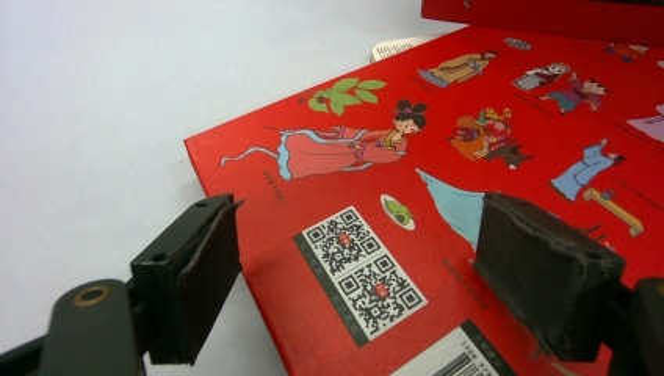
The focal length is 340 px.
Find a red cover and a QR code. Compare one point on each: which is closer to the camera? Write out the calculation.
Red cover: at (536, 99), depth ≈ 15.9 cm
QR code: at (371, 292), depth ≈ 10.6 cm
Compare the depths: 10.6 < 15.9
Closer to the camera: QR code
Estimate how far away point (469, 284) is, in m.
0.097
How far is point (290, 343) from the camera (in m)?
0.099
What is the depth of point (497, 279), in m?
0.084
